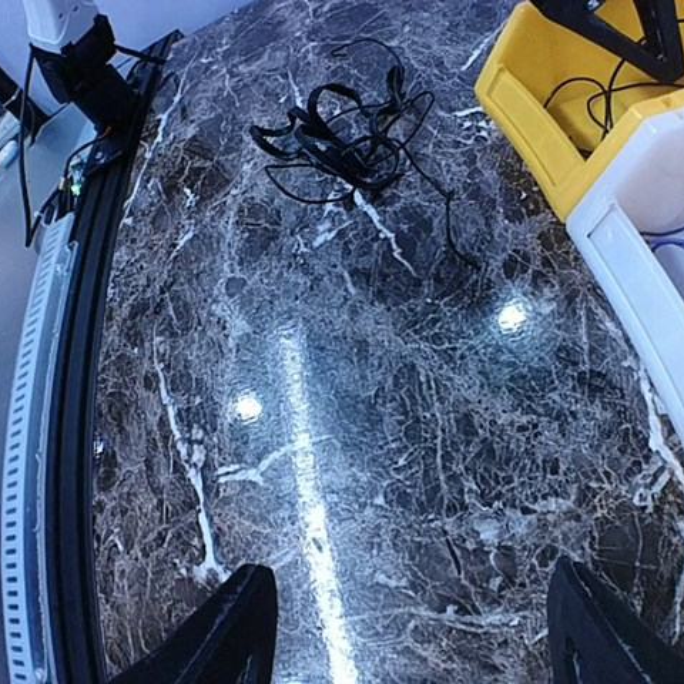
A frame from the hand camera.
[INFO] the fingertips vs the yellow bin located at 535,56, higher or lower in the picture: Lower.
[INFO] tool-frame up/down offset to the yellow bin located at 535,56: Up 13.4 centimetres.
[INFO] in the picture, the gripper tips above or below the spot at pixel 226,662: Above.
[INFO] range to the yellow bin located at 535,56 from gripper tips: 28.6 centimetres.
